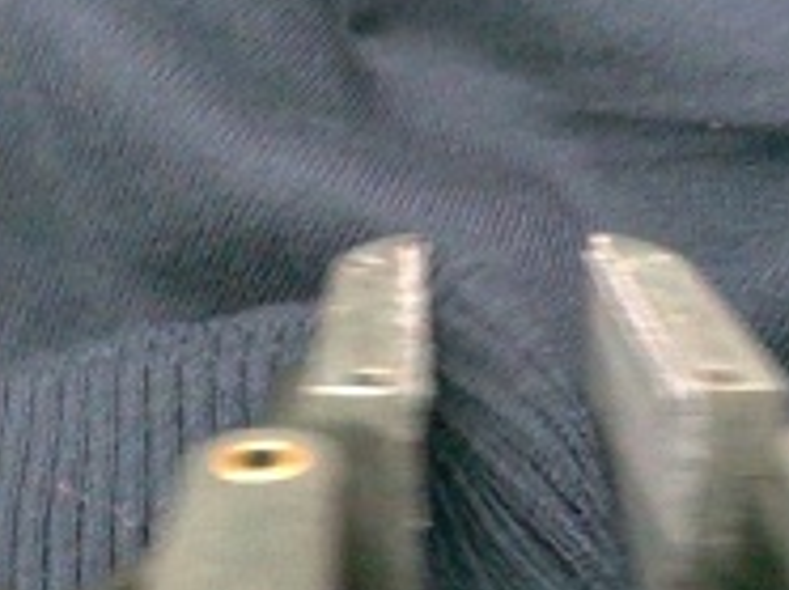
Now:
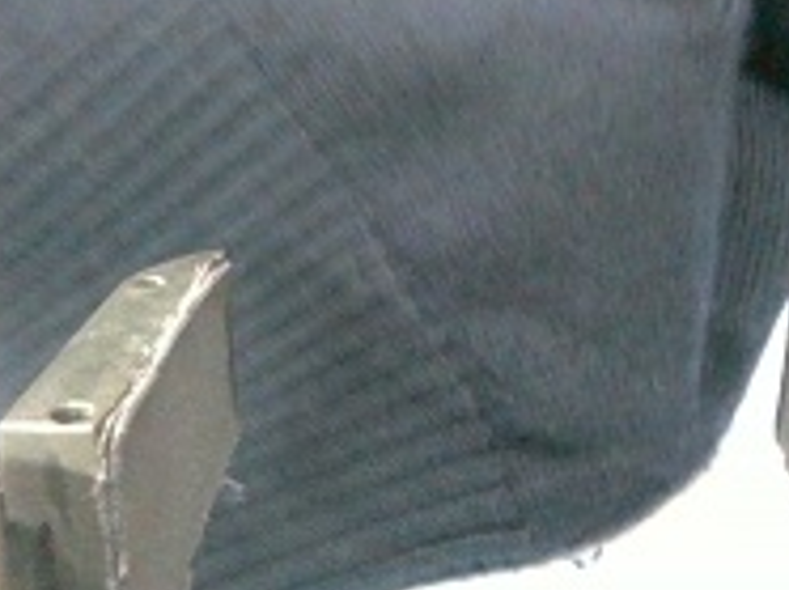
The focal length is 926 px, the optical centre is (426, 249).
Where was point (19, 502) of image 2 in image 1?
on the gripper
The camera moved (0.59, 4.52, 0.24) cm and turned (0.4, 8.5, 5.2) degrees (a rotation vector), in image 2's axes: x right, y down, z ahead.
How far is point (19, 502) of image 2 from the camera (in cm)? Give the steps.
Match in image 1: it moves with the camera, so can't triangulate
Estimated depth: about 6.5 cm
